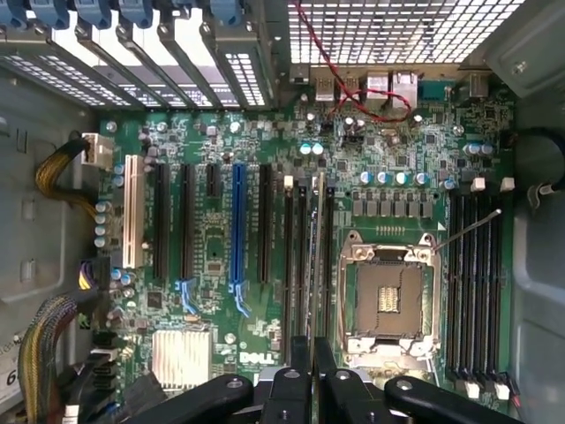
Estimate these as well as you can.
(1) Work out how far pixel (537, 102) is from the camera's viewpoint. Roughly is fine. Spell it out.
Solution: twenty-three centimetres
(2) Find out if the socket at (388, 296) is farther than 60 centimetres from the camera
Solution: no
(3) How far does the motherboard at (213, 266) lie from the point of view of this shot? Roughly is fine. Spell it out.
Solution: twenty-seven centimetres
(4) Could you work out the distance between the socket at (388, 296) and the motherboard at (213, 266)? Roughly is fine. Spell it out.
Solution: fourteen centimetres
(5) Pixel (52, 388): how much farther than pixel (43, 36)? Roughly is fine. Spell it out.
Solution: four centimetres
